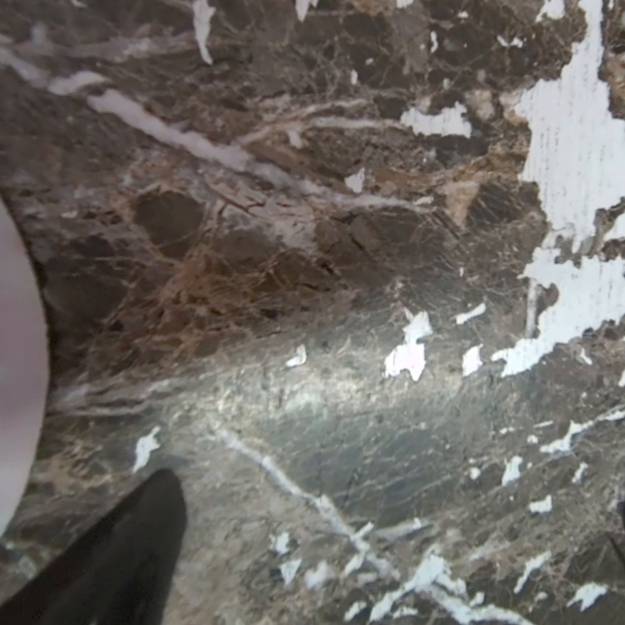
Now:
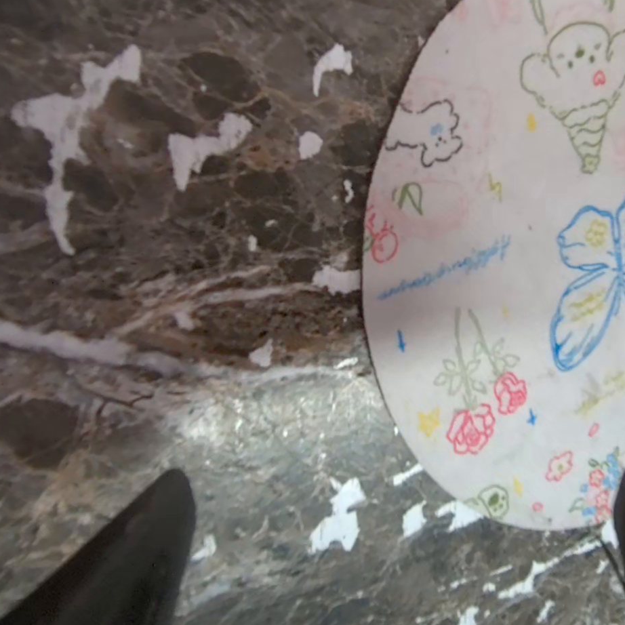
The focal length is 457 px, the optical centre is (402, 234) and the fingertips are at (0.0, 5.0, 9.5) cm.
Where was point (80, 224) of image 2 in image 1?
[218, 38]
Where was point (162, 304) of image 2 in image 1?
[278, 120]
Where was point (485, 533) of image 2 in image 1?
[531, 385]
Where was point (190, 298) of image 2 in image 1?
[301, 119]
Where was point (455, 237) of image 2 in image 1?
[513, 99]
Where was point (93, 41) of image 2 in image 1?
out of view
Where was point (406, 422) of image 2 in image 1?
[470, 266]
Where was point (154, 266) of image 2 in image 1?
[274, 85]
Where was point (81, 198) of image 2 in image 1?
[221, 14]
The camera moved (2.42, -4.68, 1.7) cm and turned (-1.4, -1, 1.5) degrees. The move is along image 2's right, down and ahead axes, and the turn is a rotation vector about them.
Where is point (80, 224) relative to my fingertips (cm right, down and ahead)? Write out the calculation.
In image 1: (218, 38)
Lens distortion: small
With the camera's turn undone = (218, 38) rotated by (1.4, 1, -1.5) degrees = (220, 31)
Parallax in y = 31 - 224 = -193 px
Pixels from centre = 31 - 234 = -203 px
Depth = (focal length * move down - pixels from centre * move ahead) / parallax = (457 * (-4.68) - (-203) * 1.7) / (-193) = (-2138.76 - (-345.1)) / (-193) = -1793.66 / (-193) = 9.3 cm
Right of the camera = (x - centre x) * depth / focal length = (80 - 402) * 9.3 / 457 = -6.6 cm
Down from the camera = (y - centre y) * depth / focal length = (224 - 234) * 9.3 / 457 = -0.2 cm
Offset = (right, down, depth) - fingertips = (-6.6, -0.2, 9.3) - (0.0, 5.0, 9.5) = (-6.6, -5.2, -0.2) cm
Between the fingers? no
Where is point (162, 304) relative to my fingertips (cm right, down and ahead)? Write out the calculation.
In image 1: (278, 120)
Lens distortion: small
With the camera's turn undone = (278, 120) rotated by (1.4, 1, -1.5) degrees = (283, 112)
Parallax in y = 112 - 304 = -192 px
Pixels from centre = 112 - 234 = -122 px
Depth = (focal length * move down - pixels from centre * move ahead) / parallax = (457 * (-4.68) - (-122) * 1.7) / (-192) = (-2138.76 - (-207.4)) / (-192) = -1931.36 / (-192) = 10.1 cm
Right of the camera = (x - centre x) * depth / focal length = (162 - 402) * 10.1 / 457 = -5.3 cm
Down from the camera = (y - centre y) * depth / focal length = (304 - 234) * 10.1 / 457 = 1.5 cm
Offset = (right, down, depth) - fingertips = (-5.3, 1.5, 10.1) - (0.0, 5.0, 9.5) = (-5.3, -3.5, 0.6) cm
Between the fingers? no
